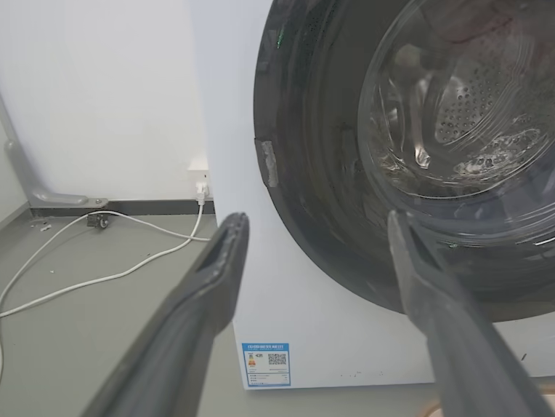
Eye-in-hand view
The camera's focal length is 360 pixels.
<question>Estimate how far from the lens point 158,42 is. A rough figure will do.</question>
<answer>90 centimetres</answer>
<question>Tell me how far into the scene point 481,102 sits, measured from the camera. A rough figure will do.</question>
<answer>37 centimetres</answer>
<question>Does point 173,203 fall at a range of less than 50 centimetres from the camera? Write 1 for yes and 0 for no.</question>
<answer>0</answer>
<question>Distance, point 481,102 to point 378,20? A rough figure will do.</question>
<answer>17 centimetres</answer>
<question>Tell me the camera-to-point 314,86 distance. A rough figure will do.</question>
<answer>31 centimetres</answer>
